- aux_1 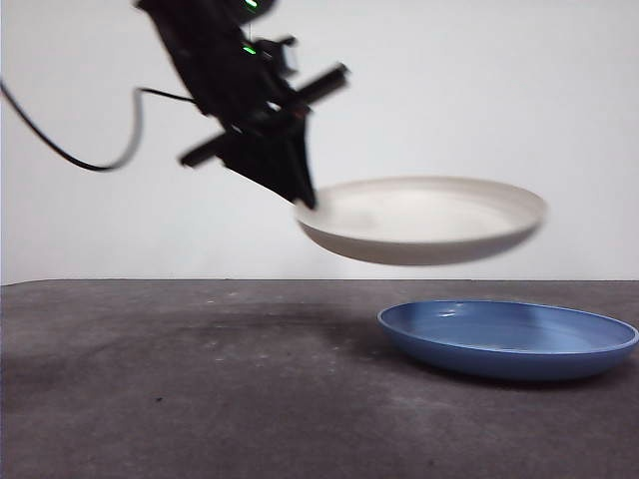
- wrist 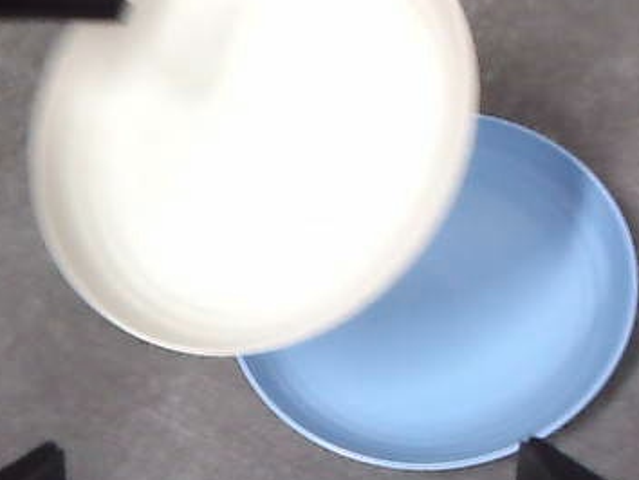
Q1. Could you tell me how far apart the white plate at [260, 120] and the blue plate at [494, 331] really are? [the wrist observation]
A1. 15.5 cm

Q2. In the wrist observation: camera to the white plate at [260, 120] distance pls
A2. 35.9 cm

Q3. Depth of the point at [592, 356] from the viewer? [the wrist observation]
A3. 37.8 cm

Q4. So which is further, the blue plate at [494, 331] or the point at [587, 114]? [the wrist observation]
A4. the point at [587, 114]

